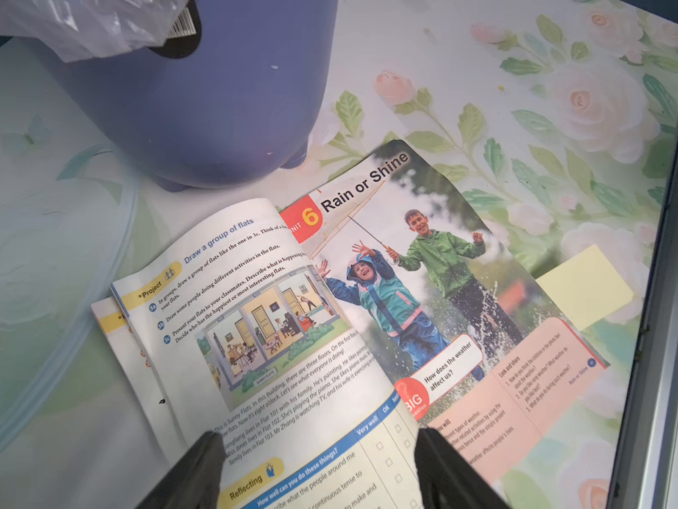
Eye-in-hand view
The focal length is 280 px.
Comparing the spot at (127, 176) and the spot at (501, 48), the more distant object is the spot at (501, 48).
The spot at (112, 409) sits 197 mm from the camera.
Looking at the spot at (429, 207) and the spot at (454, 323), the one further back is the spot at (429, 207).
